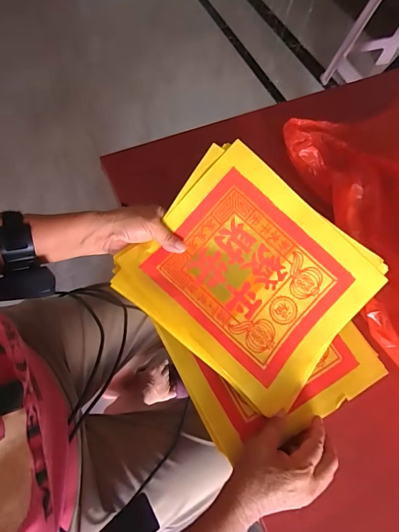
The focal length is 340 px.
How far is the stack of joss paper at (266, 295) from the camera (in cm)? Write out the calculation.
Opposite edges: (168, 209), (329, 346)
Actual size: about 26.3 cm
Apparent size = sqrt((329 - 168)^2 + (346 - 209)^2) = 211 px
Depth = focal length * actual size / apparent size = 340 * 26.3 / 211 = 42.4 cm
